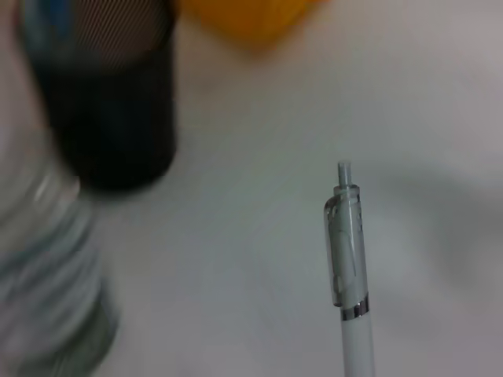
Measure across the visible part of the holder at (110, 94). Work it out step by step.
True span ≈ 7.1 cm
Edges: (42, 95), (173, 95)
Span in the image = 173 - 42 = 131 px
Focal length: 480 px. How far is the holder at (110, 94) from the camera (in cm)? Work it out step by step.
Distance from the camera = focal length × true span / span in the image = 480 × 7.1 / 131 = 26.0 cm
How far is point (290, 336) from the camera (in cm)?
27.1
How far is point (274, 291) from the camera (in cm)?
28.4
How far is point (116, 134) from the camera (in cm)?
27.4
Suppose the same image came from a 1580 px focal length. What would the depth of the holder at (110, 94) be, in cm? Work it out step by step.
Distance from the camera = focal length × true span / span in the image = 1580 × 7.1 / 131 = 85.6 cm
